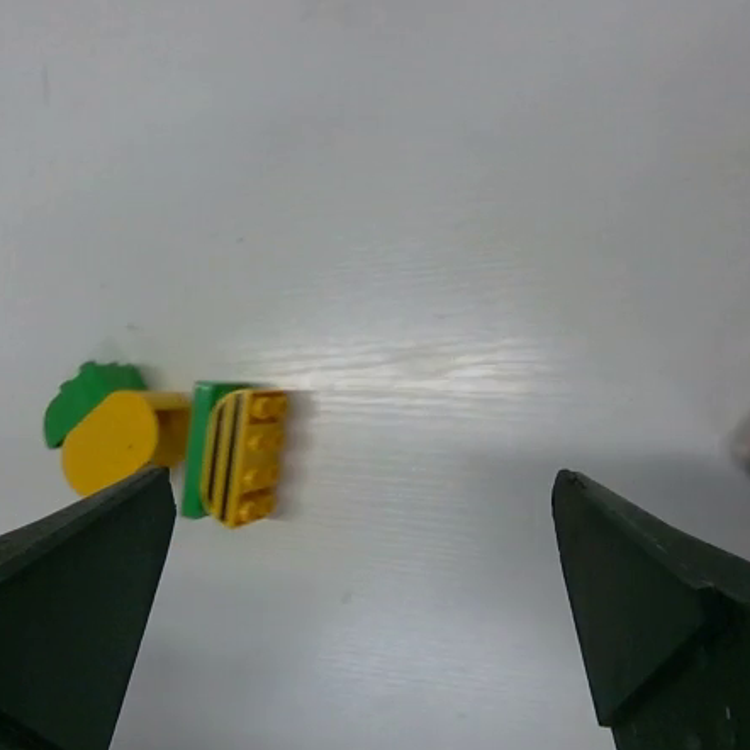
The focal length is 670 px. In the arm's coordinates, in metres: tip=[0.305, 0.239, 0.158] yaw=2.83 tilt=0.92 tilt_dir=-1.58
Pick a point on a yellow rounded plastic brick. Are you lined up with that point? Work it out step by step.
Yellow rounded plastic brick: at (136, 428)
Where the gripper would land if lowered straight down: (498, 445)
Offset right in the picture: about -0.163 m
Offset up in the picture: about 0.006 m
Picture right, in the arm's axes = (cos(yaw), sin(yaw)) = (cos(2.83), sin(2.83)) = (-0.952, 0.307)
Picture up, in the arm's axes = (-sin(yaw), cos(yaw)) = (-0.307, -0.952)
Move = offset right * picture right + offset up * picture up = -0.163 * (-0.952, 0.307) + 0.006 * (-0.307, -0.952) = (0.153, -0.056) m
New position = tip + move = (0.305, 0.239) + (0.153, -0.056) = (0.458, 0.183) m
Distance to move = sqrt(0.153^2 + (-0.056)^2) = 0.163 m
Lined up (within 0.02 m)? 0.163 >= 0.02, so no
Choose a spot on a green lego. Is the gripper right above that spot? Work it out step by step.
Green lego: at (97, 380)
Where the gripper would land if lowered straight down: (498, 445)
Offset right in the picture: about -0.187 m
Offset up in the picture: about 0.028 m
Picture right, in the arm's axes = (cos(yaw), sin(yaw)) = (cos(2.83), sin(2.83)) = (-0.952, 0.307)
Picture up, in the arm's axes = (-sin(yaw), cos(yaw)) = (-0.307, -0.952)
Move = offset right * picture right + offset up * picture up = -0.187 * (-0.952, 0.307) + 0.028 * (-0.307, -0.952) = (0.169, -0.084) m
New position = tip + move = (0.305, 0.239) + (0.169, -0.084) = (0.474, 0.155) m
Distance to move = sqrt(0.169^2 + (-0.084)^2) = 0.189 m
Lined up (within 0.02 m)? 0.189 >= 0.02, so no
